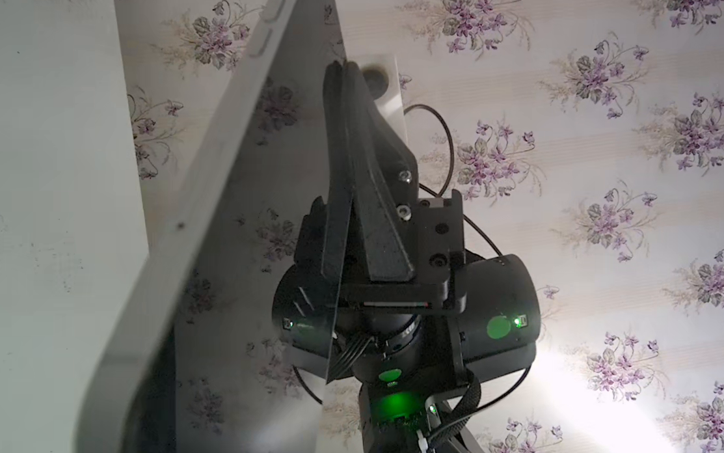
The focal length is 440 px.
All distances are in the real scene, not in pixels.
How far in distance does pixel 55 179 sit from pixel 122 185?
4.75 inches

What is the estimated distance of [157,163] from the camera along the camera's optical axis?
2.153 feet

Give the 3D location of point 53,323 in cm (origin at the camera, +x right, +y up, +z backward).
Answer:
(-25.8, -7.7, -37.5)

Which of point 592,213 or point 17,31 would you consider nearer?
point 17,31

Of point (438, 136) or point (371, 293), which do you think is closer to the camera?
point (371, 293)

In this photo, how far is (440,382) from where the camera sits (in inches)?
11.22

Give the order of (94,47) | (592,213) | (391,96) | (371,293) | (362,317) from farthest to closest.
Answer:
(592,213) > (94,47) > (391,96) > (362,317) > (371,293)

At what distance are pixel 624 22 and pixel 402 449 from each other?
71.3 cm

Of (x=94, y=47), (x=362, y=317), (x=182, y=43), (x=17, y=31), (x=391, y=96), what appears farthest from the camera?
(x=182, y=43)

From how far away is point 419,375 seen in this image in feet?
0.941

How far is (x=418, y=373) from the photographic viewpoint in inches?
11.29

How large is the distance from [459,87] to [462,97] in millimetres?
15

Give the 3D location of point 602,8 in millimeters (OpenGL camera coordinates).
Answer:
(375, 316, -682)

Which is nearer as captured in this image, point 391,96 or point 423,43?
point 391,96

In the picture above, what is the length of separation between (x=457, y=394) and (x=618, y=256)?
1.840ft

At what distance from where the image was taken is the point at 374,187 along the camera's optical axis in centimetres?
16.7

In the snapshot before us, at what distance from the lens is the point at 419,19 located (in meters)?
0.668

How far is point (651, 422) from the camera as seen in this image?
2.329 feet

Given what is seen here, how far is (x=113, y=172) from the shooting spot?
1.658 ft

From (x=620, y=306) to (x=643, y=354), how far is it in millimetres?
86

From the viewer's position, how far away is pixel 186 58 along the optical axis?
0.651 meters

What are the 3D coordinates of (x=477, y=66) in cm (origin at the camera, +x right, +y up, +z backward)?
(17.9, 22.8, -67.7)

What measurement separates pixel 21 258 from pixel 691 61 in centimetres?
90.8
